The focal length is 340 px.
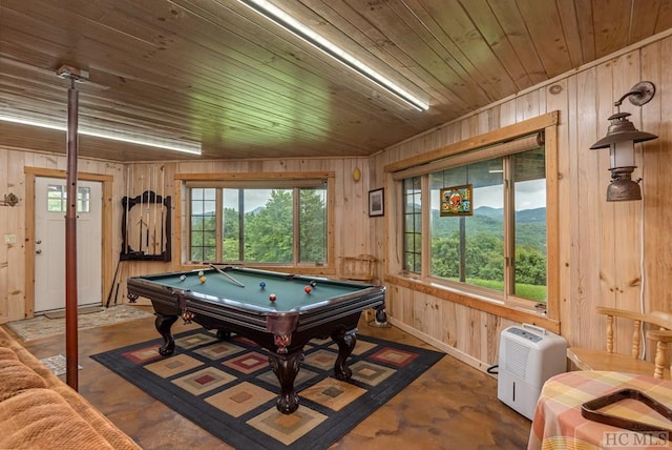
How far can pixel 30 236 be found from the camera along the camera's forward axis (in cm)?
478

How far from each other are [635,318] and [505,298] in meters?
1.14

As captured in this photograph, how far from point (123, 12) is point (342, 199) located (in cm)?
373

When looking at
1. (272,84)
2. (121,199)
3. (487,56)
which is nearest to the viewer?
(487,56)

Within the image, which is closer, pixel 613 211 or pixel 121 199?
pixel 613 211

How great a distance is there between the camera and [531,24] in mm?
1854

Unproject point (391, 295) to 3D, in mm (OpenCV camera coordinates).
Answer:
(737, 948, 4590)

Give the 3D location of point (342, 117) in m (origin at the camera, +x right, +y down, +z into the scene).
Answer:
(0.07, -1.06, 3.38)

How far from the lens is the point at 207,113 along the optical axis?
327cm

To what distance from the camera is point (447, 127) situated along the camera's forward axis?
11.8ft

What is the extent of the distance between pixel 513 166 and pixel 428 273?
5.22 feet

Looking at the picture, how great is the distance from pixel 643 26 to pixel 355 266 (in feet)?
12.5

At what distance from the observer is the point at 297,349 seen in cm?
244

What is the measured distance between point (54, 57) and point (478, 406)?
3.71 meters

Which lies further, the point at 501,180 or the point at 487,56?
the point at 501,180

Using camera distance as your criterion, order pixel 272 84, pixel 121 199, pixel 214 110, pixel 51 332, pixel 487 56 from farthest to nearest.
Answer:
pixel 121 199
pixel 51 332
pixel 214 110
pixel 272 84
pixel 487 56

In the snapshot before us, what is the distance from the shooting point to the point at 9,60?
2199 mm

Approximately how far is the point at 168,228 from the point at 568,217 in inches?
208

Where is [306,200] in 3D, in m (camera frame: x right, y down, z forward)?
(-0.47, -0.39, 5.43)

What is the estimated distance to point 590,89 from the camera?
2.32 m

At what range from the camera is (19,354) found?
4.90 ft

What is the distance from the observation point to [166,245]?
215 inches

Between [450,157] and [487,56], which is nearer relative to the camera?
[487,56]
